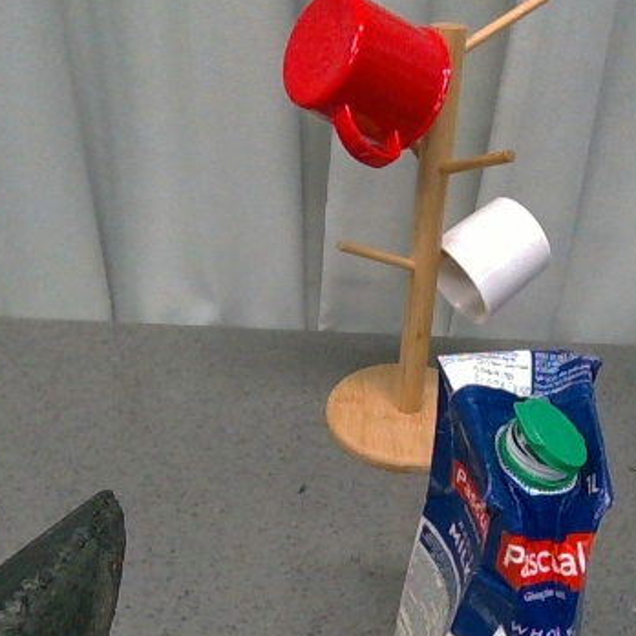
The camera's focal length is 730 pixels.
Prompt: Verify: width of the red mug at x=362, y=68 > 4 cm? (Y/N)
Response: Y.

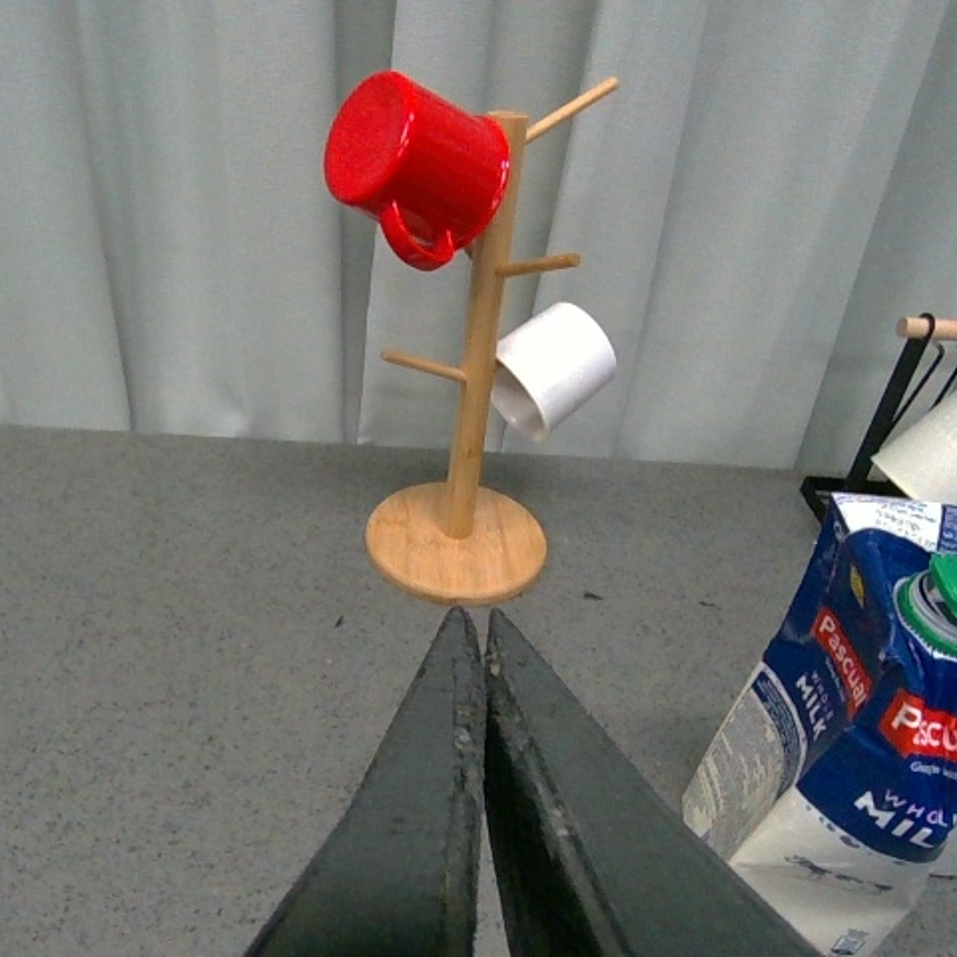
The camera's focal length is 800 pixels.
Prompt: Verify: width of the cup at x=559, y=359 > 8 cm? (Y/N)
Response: N.

